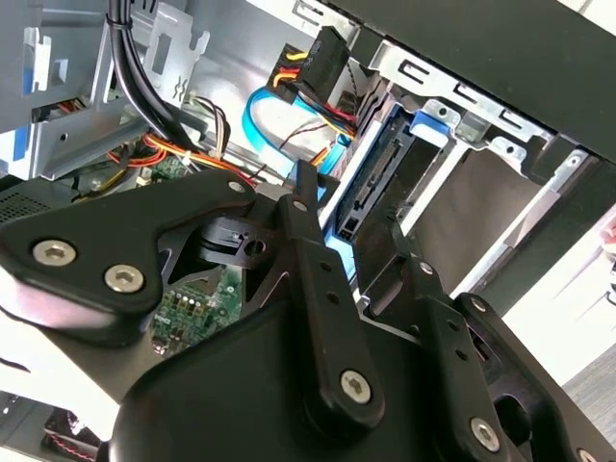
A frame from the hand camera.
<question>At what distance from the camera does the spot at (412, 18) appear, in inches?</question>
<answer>In camera coordinates, the spot at (412, 18) has a depth of 5.4 in.</answer>
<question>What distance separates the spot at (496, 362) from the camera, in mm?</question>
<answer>In this image, the depth of the spot at (496, 362) is roughly 103 mm.</answer>
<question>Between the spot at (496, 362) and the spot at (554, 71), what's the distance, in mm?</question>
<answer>Going straight from the spot at (496, 362) to the spot at (554, 71) covers 111 mm.</answer>
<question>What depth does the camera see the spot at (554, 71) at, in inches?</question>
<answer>Along the camera's viewing axis, the spot at (554, 71) is 5.6 in out.</answer>
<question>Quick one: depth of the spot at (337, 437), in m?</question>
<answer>The camera is separated from the spot at (337, 437) by 0.061 m.</answer>
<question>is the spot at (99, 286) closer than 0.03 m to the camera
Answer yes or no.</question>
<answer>no</answer>
